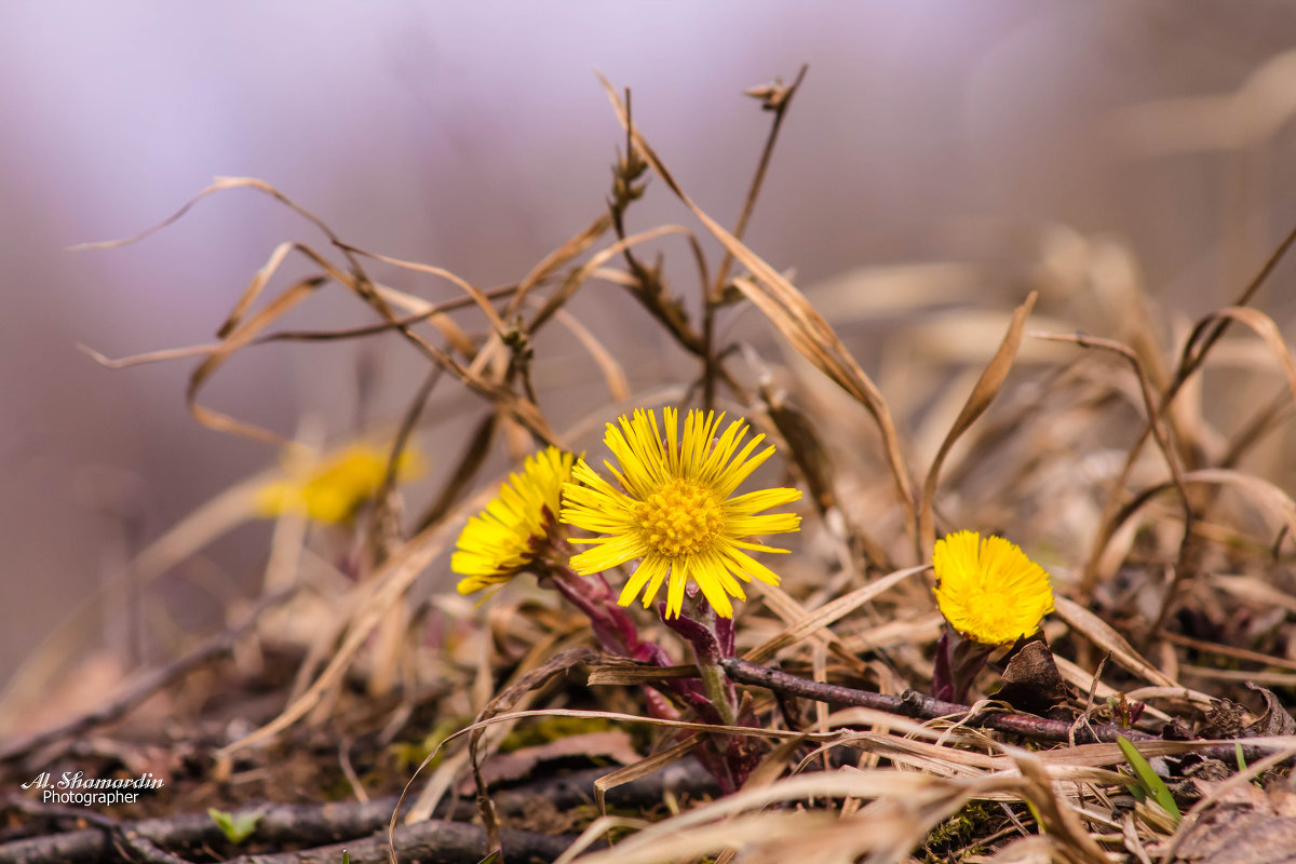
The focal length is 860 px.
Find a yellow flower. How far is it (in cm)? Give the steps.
Location: (678, 509)
Opposite edges: (564, 486), (795, 530)
Apparent span = √((795 - 564)² + (530 - 486)²) = 235 px
True span ≈ 2.7 cm
Distance = focal length × true span / apparent span = 860 × 2.7 / 235 = 9.9 cm
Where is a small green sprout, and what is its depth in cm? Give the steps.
Location: (1147, 780)
Opposite edges: (1116, 738), (1177, 820)
Apparent span = √((1177 - 1116)² + (820 - 738)²) = 102 px
True span ≈ 1.1 cm
Distance = focal length × true span / apparent span = 860 × 1.1 / 102 = 9.3 cm
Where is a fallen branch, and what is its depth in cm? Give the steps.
Location: (931, 707)
Opposite edges: (720, 664), (1156, 739)
Apparent span = √((1156 - 720)² + (739 - 664)²) = 442 px
True span ≈ 5.3 cm
Distance = focal length × true span / apparent span = 860 × 5.3 / 442 = 10.3 cm
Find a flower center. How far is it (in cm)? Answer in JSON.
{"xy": [679, 518], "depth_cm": 9.8}
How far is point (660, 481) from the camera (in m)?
0.10
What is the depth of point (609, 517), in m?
0.10
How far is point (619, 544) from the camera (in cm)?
9.9
